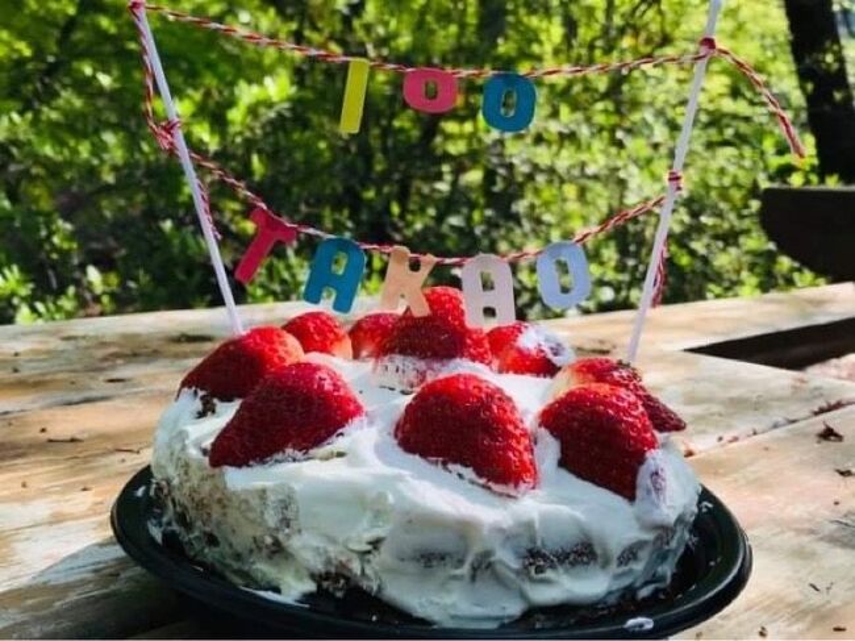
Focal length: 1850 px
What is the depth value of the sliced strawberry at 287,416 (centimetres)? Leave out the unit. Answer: 50.7
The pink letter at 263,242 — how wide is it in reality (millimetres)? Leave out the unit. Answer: 15
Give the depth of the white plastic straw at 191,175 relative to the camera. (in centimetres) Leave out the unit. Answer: 57.1
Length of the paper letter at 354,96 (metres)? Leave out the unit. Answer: 0.023
